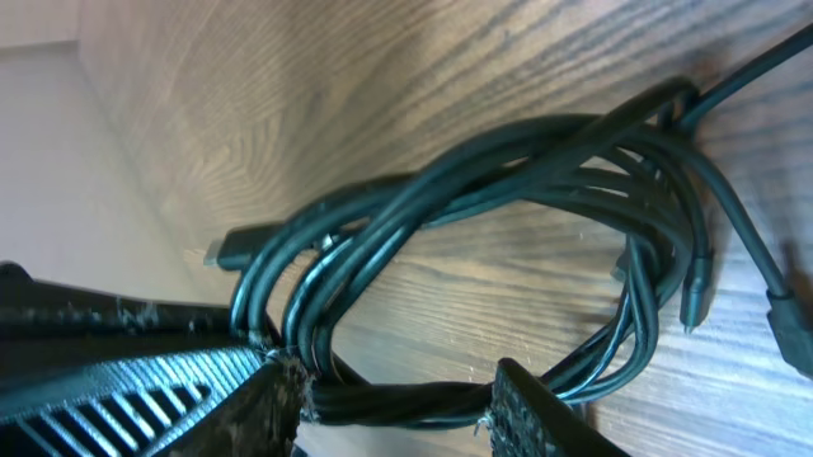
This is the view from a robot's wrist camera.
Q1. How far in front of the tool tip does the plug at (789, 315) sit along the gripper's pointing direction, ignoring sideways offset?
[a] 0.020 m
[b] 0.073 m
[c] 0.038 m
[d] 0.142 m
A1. [c]

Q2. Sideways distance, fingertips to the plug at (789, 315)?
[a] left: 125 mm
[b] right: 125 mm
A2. [b]

